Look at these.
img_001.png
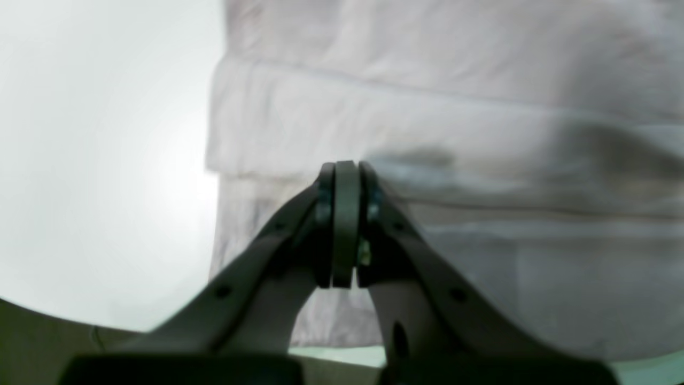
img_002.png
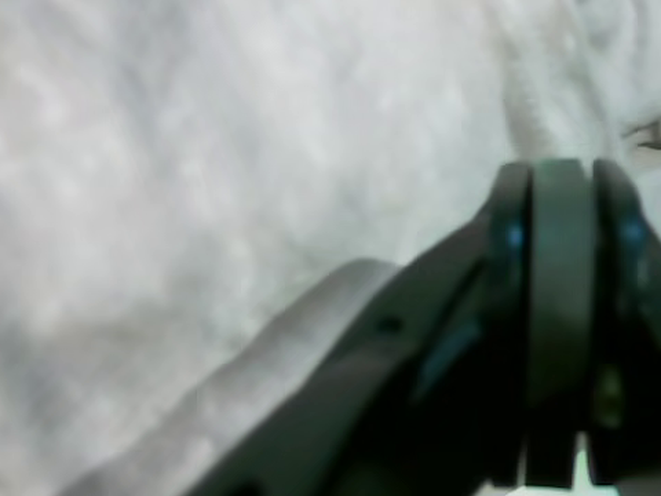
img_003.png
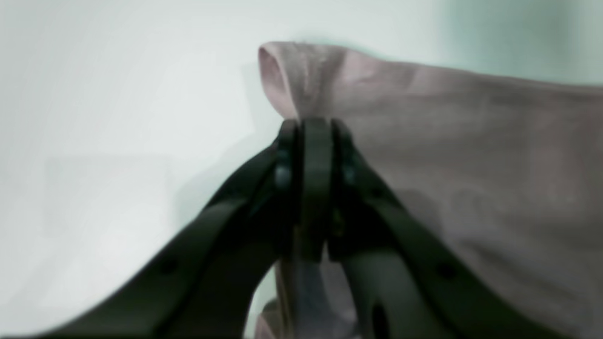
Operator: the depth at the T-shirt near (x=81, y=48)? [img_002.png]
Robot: 7in
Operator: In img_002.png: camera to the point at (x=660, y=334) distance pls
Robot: 3in
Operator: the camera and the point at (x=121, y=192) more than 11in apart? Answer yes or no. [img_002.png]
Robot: No
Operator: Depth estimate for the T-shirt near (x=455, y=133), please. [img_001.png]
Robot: 6in
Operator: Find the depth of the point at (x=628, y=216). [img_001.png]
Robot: 6in
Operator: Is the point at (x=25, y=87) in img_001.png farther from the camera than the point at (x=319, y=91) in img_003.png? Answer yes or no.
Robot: Yes
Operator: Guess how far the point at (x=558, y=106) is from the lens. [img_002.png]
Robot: 8in
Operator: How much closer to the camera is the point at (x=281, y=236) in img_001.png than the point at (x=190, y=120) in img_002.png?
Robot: 4in
